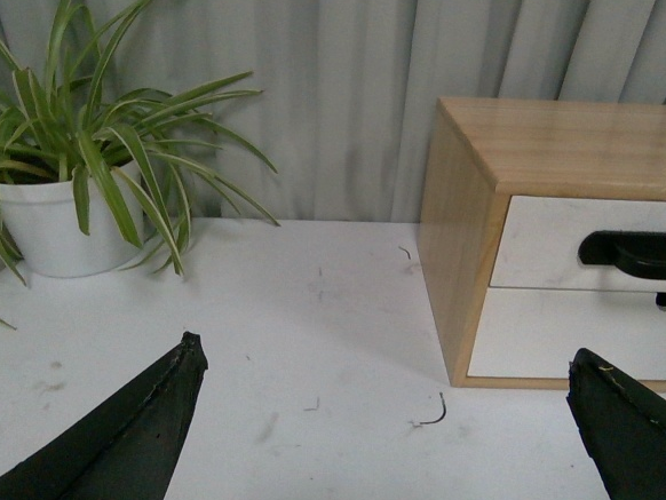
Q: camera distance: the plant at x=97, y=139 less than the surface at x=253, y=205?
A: yes
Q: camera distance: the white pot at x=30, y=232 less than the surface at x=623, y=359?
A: no
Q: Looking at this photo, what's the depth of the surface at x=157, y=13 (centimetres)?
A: 55.5 centimetres
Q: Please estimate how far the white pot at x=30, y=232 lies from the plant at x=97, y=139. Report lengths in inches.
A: 5.4 inches
